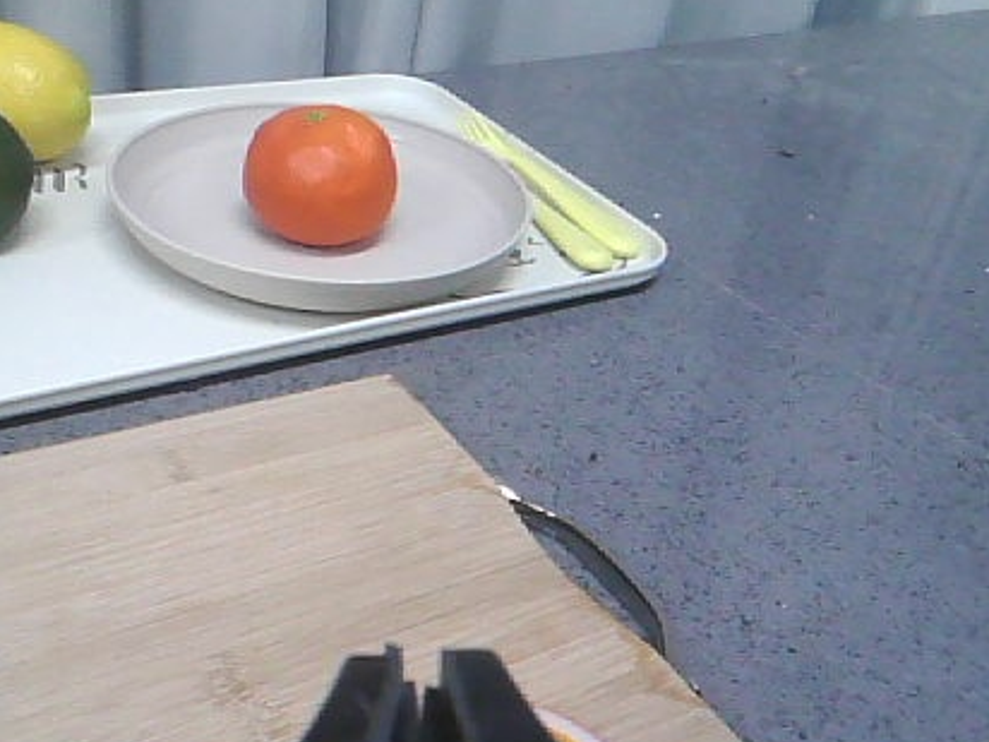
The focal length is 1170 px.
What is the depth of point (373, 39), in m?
0.769
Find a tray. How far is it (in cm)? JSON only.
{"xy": [63, 318], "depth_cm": 48.7}
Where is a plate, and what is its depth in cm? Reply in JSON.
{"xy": [457, 222], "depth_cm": 60.0}
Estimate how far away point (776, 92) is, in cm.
83.9
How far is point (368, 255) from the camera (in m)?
0.561
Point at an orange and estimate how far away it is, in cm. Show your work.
Location: (318, 171)
Edges: (243, 175), (397, 175)
Size in pixels = 397 - 243 = 154 px
Actual size ≈ 6.9 cm
Distance from the camera = focal length · actual size / size in pixels = 1170 · 6.9 / 154 = 52.4 cm
